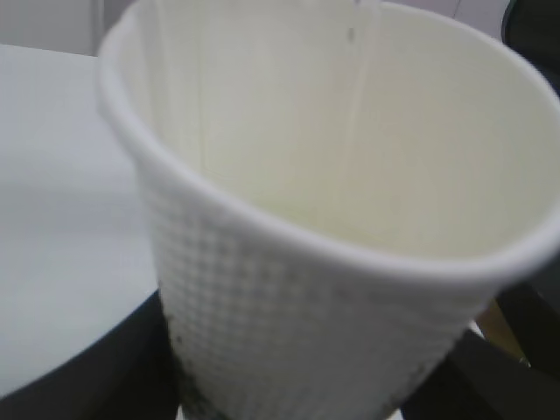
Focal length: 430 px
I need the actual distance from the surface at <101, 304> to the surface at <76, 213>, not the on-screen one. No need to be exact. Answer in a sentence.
I get 8 cm.
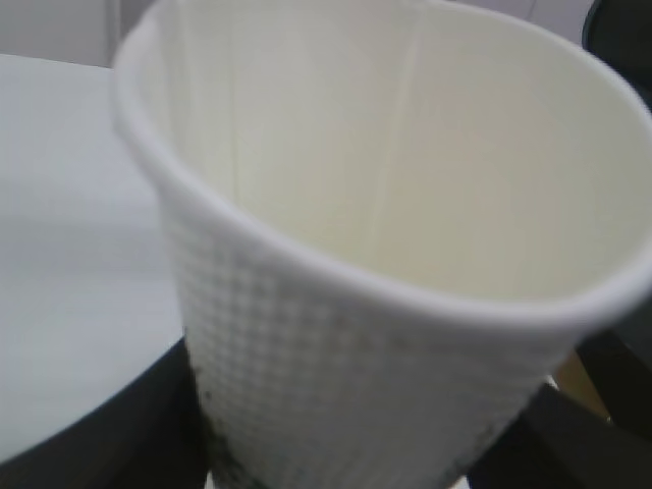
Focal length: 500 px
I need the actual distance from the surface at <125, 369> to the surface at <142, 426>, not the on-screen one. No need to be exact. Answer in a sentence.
I get 17 cm.
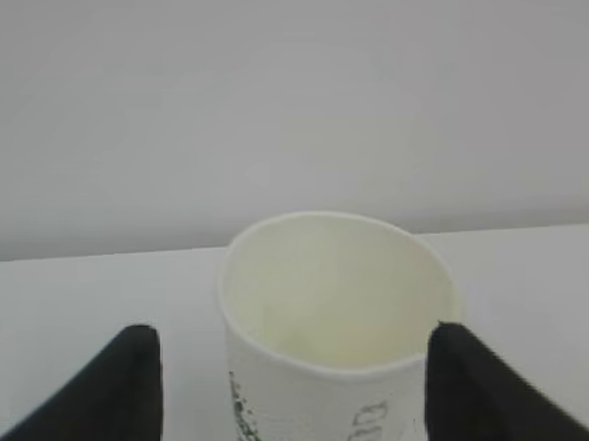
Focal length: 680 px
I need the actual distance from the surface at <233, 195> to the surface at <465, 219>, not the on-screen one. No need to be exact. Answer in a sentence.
I get 17 cm.
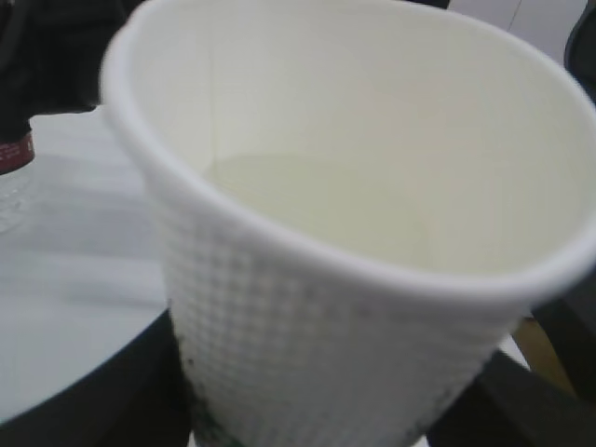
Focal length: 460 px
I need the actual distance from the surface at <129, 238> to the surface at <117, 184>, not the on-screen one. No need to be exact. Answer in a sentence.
I get 6 cm.
